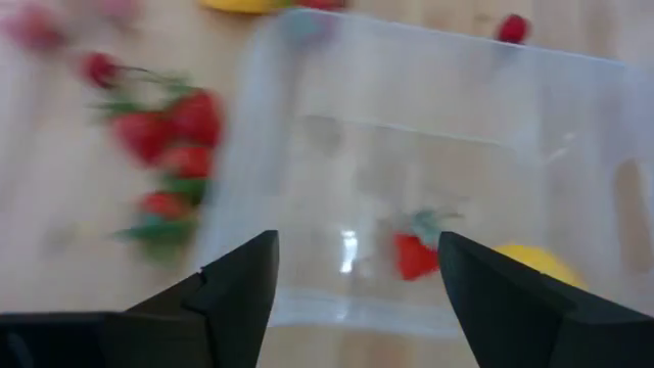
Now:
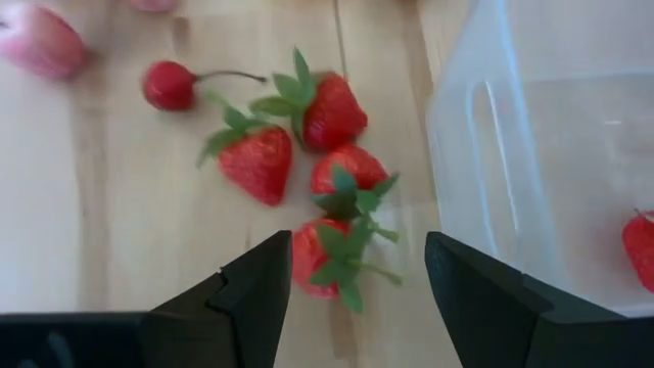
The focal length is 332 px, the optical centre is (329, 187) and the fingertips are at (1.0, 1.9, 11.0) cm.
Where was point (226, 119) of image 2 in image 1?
[129, 98]
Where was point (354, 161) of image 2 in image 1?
[189, 158]
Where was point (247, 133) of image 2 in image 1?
[135, 111]
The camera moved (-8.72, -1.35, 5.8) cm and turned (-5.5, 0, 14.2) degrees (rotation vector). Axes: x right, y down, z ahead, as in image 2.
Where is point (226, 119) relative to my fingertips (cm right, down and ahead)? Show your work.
Same point in image 1: (129, 98)
Lens distortion: small
With the camera's turn undone = (129, 98) rotated by (5.5, 0, -14.2) degrees = (104, 117)
Disparity in x = 104 - 226 = -122 px
Pixels from centre = 104 - 329 = -225 px
Depth = (focal length * move right - pixels from centre * move ahead) / disparity = (332 * (-8.72) - (-225) * 5.8) / (-122) = (-2895.04 - (-1305)) / (-122) = -1590.04 / (-122) = 13.0 cm
Right of the camera = (x - centre x) * depth / focal length = (226 - 329) * 13.0 / 332 = -4.0 cm
Down from the camera = (y - centre y) * depth / focal length = (119 - 187) * 13.0 / 332 = -2.7 cm
Offset = (right, down, depth) - fingertips = (-4.0, -2.7, 13.0) - (1.0, 1.9, 11.0) = (-5.0, -4.6, 2.0) cm
Would closing now pinch that exact spot? no
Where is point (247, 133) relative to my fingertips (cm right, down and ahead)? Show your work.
Same point in image 1: (135, 111)
Lens distortion: small
With the camera's turn undone = (135, 111) rotated by (5.5, 0, -14.2) degrees = (114, 129)
Disparity in x = 114 - 247 = -133 px
Pixels from centre = 114 - 329 = -215 px
Depth = (focal length * move right - pixels from centre * move ahead) / disparity = (332 * (-8.72) - (-215) * 5.8) / (-133) = (-2895.04 - (-1247)) / (-133) = -1648.04 / (-133) = 12.4 cm
Right of the camera = (x - centre x) * depth / focal length = (247 - 329) * 12.4 / 332 = -3.1 cm
Down from the camera = (y - centre y) * depth / focal length = (133 - 187) * 12.4 / 332 = -2.0 cm
Offset = (right, down, depth) - fingertips = (-3.1, -2.0, 12.4) - (1.0, 1.9, 11.0) = (-4.1, -3.9, 1.4) cm
Would closing now pinch that exact spot? no
